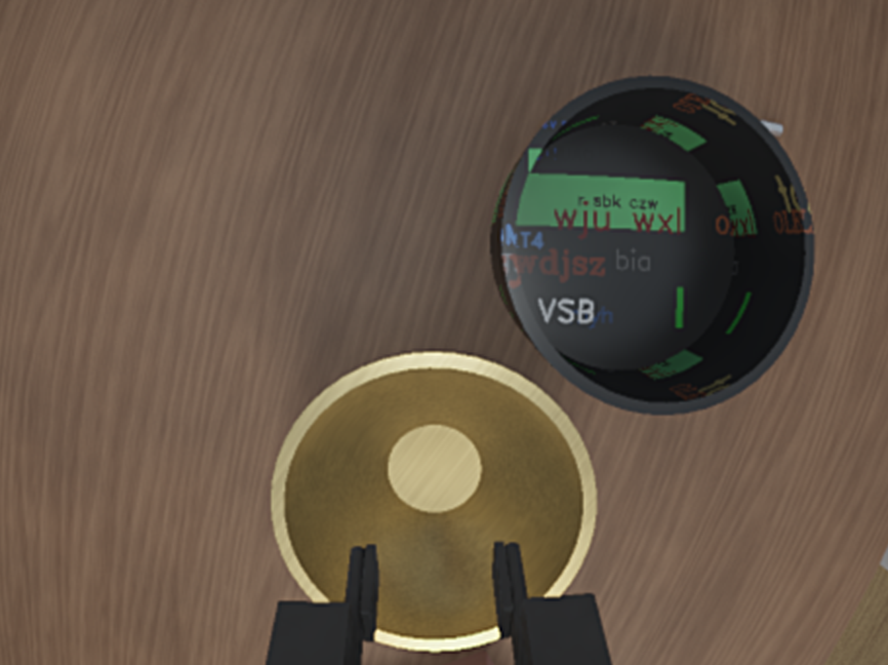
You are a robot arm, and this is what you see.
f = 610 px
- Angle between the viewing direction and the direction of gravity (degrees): 7
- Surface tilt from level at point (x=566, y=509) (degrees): 66
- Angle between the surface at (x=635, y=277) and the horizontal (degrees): 0
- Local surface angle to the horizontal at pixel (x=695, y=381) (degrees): 89
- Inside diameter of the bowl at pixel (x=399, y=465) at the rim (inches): 3.0
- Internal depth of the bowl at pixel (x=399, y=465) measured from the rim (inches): 1.4
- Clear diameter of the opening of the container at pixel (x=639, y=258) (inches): 3.0
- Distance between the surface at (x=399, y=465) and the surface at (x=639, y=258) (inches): 3.8
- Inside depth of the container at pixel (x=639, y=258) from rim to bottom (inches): 1.5
